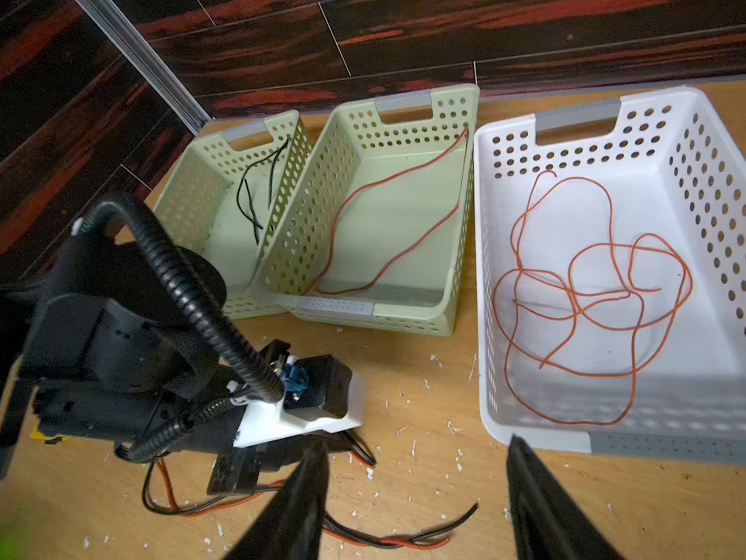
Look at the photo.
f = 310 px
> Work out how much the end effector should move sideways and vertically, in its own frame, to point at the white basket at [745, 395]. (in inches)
Right by 10 in and down by 4 in
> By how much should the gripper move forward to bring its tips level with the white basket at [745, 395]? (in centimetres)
11 cm
